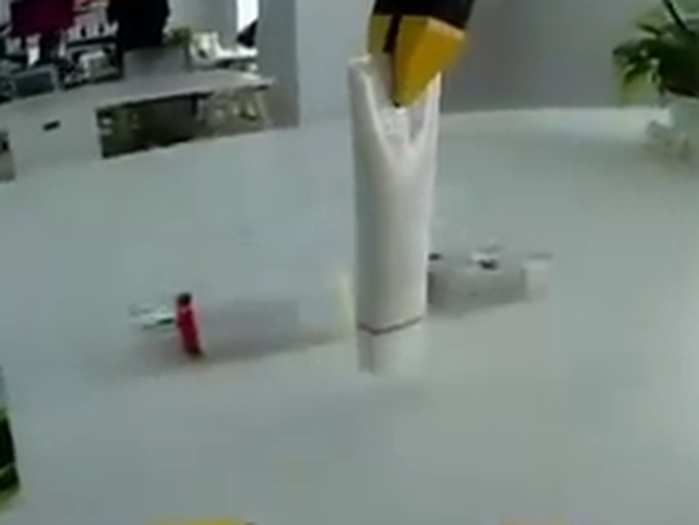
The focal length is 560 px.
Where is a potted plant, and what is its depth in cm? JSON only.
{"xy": [687, 69], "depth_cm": 89.7}
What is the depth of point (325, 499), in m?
0.272
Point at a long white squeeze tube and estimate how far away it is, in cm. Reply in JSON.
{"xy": [394, 141], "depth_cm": 28.3}
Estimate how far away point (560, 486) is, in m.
0.275
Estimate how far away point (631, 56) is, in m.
1.011
